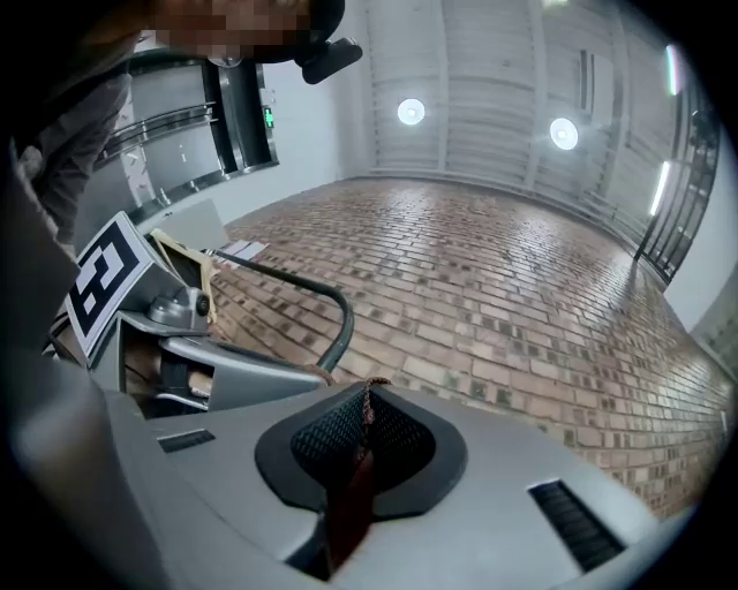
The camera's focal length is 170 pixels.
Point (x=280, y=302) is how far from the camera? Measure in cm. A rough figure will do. ~65 centimeters.
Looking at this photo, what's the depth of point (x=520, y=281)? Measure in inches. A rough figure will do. ~25 inches.
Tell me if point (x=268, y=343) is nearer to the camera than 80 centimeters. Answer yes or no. Yes.
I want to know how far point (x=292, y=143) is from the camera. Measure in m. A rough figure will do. ~2.18 meters.
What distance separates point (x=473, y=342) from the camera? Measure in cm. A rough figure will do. ~47 centimeters.
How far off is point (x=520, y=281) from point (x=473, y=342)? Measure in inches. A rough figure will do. ~17 inches.
